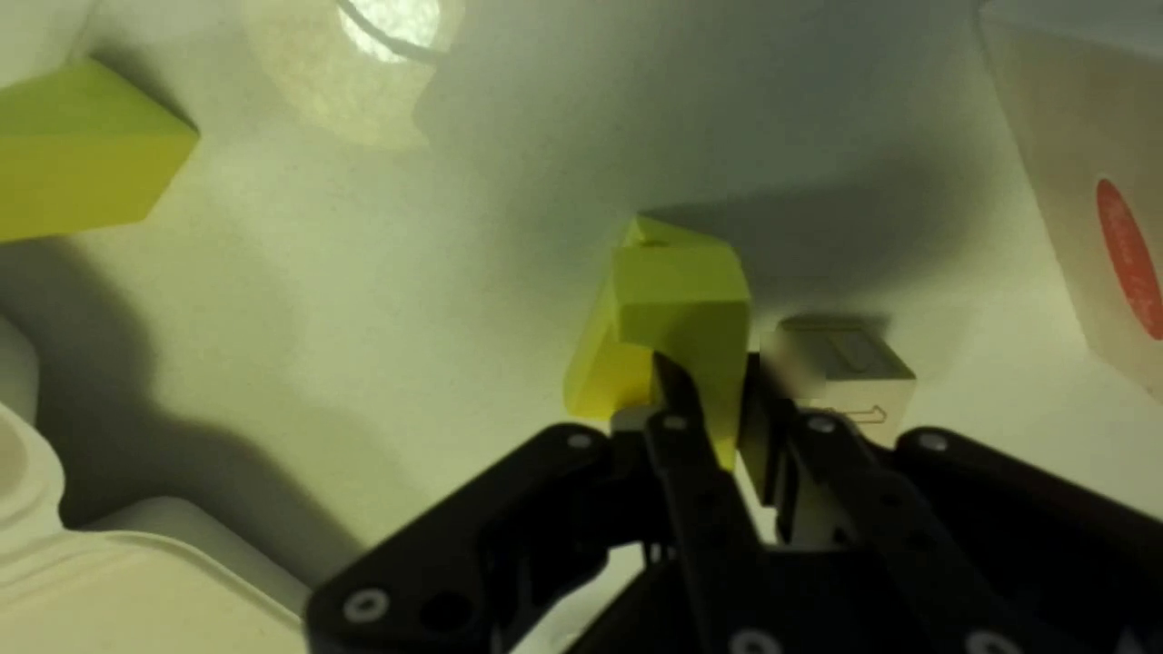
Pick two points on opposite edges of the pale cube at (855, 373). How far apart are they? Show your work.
Physical size: about 4.2 cm
Endpoints: (772, 332), (909, 400)
Size in the image = sqrt((909 - 772)^2 + (400 - 332)^2) = 153 px
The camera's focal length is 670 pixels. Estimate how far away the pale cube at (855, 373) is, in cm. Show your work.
Depth = focal length * physical size / size in the image = 670 * 4.2 / 153 = 18.4 cm
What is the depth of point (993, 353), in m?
0.220
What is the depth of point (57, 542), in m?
0.162
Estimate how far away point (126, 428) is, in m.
0.198
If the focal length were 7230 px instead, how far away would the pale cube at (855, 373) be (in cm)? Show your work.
Depth = focal length * physical size / size in the image = 7230 * 4.2 / 153 = 198.5 cm
